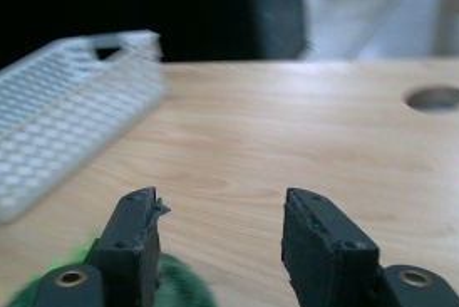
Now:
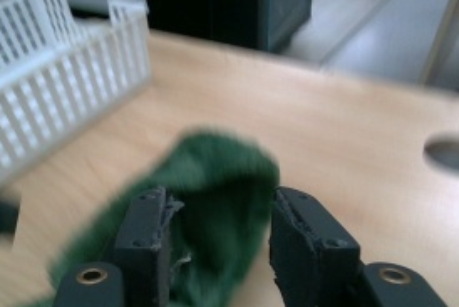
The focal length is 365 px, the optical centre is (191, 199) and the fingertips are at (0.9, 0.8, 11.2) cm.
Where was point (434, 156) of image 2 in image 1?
[417, 106]
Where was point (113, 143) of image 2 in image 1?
[137, 147]
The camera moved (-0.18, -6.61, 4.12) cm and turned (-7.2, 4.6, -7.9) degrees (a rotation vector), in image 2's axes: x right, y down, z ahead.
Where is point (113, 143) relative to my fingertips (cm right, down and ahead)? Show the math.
Same point in image 1: (137, 147)
Lens distortion: small
Corrected for the turn = (137, 147) rotated by (7.2, -4.6, 7.9) degrees = (116, 89)
Shift in y = 89 - 143 = -54 px
Pixels from centre = 89 - 199 = -110 px
Depth = (focal length × move down - pixels from centre × move ahead) / shift = (365 × (-6.61) - (-110) × 4.12) / (-54) = (-2412.65 - (-453.2)) / (-54) = -1959.45 / (-54) = 36.3 cm
Right of the camera = (x - centre x) × depth / focal length = (113 - 191) × 36.3 / 365 = -7.8 cm
Down from the camera = (y - centre y) × depth / focal length = (143 - 199) × 36.3 / 365 = -5.6 cm
From the fingertips = (right, down, depth) - fingertips = (-7.8, -5.6, 36.3) - (0.9, 0.8, 11.2) = (-8.7, -6.4, 25.1) cm
If I closed now, would that point be between the fingertips? no
